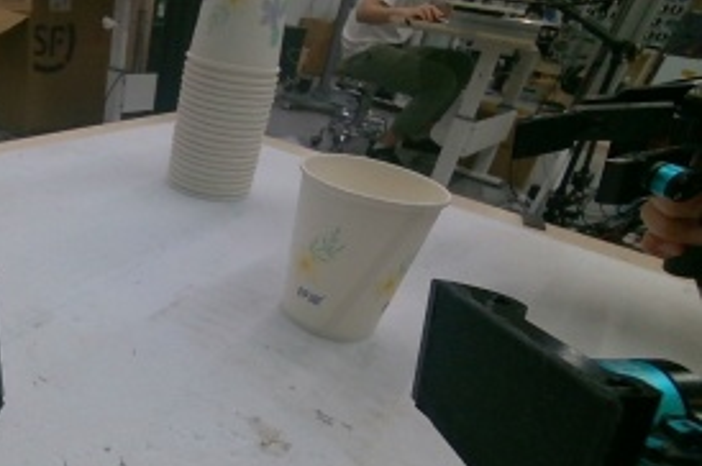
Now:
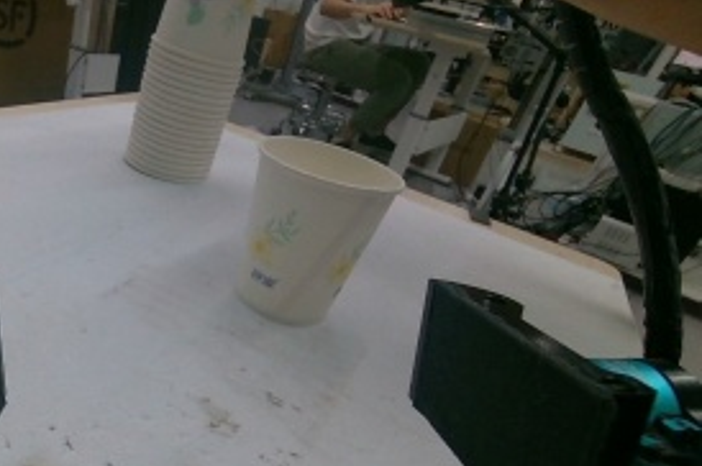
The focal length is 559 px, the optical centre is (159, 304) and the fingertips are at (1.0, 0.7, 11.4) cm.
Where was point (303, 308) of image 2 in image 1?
[351, 324]
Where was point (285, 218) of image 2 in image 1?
[329, 236]
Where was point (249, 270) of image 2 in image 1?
[295, 287]
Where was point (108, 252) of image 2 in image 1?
[154, 273]
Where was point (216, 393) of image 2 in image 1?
[266, 412]
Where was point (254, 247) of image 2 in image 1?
[299, 264]
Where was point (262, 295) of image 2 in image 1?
[309, 313]
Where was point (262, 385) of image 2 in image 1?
[312, 403]
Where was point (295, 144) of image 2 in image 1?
[337, 161]
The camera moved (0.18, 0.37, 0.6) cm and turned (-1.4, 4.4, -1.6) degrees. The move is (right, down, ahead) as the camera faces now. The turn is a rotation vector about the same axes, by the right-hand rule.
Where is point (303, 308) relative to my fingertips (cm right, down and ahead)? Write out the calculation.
In image 1: (351, 324)
Lens distortion: small
Corrected for the turn = (351, 324) rotated by (1.4, -4.4, 1.6) degrees = (304, 315)
Parallax in y = 315 - 308 = 7 px, too small to triangulate
Depth by eye ≈ 28.8 cm
Right of the camera = (x - centre x) × depth / focal length = (303 - 159) × 28.8 / 559 = 7.4 cm
Down from the camera = (y - centre y) × depth / focal length = (308 - 304) × 28.8 / 559 = 0.2 cm
Offset = (right, down, depth) - fingertips = (7.4, 0.2, 28.8) - (1.0, 0.7, 11.4) = (6.4, -0.5, 17.4) cm
Would the fingertips close on that exact spot? no
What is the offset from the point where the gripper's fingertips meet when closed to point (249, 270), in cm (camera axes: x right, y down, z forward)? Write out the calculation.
In image 1: (295, 287)
Lens distortion: small
Corrected for the turn = (295, 287) rotated by (1.4, -4.4, 1.6) degrees = (251, 277)
Parallax in y = 277 - 270 = 7 px, too small to triangulate
Depth by eye ≈ 29.1 cm
Right of the camera = (x - centre x) × depth / focal length = (249 - 159) × 29.1 / 559 = 4.7 cm
Down from the camera = (y - centre y) × depth / focal length = (270 - 304) × 29.1 / 559 = -1.8 cm
Offset = (right, down, depth) - fingertips = (4.7, -1.8, 29.1) - (1.0, 0.7, 11.4) = (3.7, -2.5, 17.7) cm
Would the fingertips close on that exact spot? no
